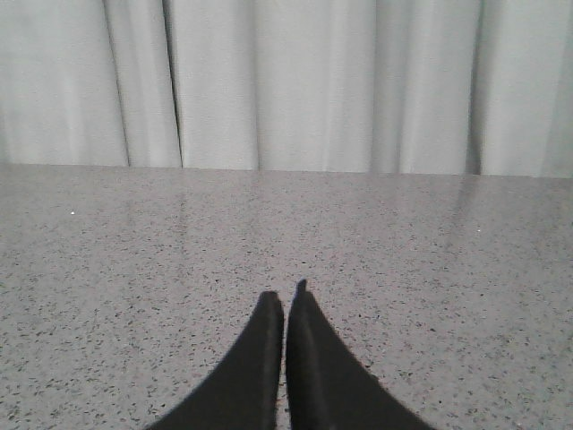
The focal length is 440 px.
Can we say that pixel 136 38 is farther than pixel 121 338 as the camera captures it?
Yes

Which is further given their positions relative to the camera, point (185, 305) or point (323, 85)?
point (323, 85)

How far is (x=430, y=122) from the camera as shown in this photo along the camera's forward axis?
0.595 meters

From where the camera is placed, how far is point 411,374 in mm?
243

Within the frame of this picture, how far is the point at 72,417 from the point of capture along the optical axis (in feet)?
0.697

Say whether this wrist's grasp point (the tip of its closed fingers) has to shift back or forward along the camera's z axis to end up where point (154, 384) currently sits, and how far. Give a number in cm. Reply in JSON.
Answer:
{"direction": "forward", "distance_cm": 11.6}

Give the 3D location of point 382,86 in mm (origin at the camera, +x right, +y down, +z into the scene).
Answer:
(130, -150, 602)

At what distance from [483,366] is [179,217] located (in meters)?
0.305

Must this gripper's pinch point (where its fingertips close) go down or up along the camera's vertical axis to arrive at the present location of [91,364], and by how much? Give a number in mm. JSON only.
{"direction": "down", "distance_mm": 59}

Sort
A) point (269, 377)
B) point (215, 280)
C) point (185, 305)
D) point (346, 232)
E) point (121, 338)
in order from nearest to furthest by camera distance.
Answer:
point (269, 377) < point (121, 338) < point (185, 305) < point (215, 280) < point (346, 232)

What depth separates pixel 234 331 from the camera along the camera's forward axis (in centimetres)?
27.4

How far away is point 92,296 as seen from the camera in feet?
1.021

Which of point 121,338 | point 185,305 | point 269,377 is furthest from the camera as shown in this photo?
point 185,305

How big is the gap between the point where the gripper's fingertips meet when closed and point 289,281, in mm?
218

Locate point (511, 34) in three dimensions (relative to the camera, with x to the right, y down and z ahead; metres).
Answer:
(0.285, -0.206, 0.565)

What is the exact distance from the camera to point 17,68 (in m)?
0.582

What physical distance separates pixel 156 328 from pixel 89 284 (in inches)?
3.20

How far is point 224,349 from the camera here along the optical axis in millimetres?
259

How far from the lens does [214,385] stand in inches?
2.82

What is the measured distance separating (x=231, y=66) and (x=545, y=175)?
17.86 inches

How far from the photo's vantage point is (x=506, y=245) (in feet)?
1.323

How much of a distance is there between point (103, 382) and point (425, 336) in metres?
0.187

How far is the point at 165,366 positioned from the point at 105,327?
0.058 metres

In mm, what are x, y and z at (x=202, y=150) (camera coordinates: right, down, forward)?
(-116, -65, 607)

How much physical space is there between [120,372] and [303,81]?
1.478 feet

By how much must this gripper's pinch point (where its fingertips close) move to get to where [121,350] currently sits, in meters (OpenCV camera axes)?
(-0.095, 0.056, 0.141)

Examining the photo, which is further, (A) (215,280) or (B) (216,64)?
(B) (216,64)
